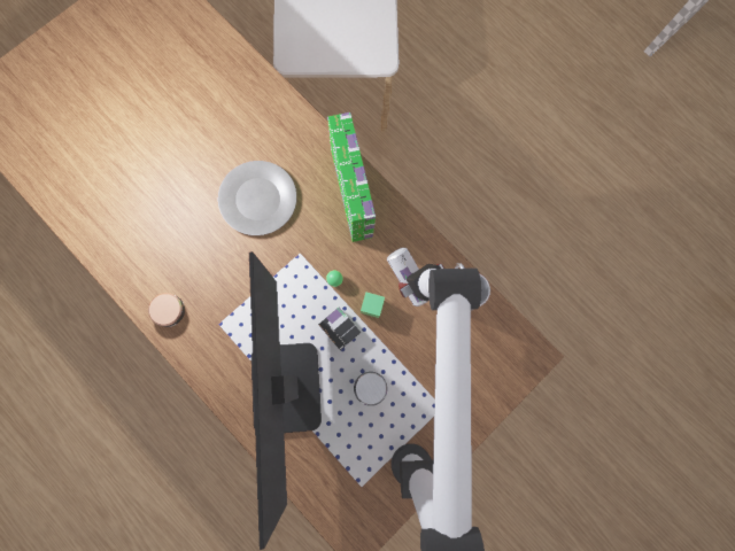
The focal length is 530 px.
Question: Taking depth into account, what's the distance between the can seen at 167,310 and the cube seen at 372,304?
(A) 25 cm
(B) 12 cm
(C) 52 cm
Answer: C

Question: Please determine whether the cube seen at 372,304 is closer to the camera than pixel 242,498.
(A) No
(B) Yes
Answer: B

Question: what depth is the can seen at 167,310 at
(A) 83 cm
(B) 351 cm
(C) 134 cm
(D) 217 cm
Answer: C

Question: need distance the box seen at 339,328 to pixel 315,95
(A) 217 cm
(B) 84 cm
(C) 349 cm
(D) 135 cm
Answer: D

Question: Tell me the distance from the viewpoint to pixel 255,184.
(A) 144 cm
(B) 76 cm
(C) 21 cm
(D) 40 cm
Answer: A

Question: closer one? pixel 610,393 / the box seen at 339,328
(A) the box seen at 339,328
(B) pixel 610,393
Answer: A

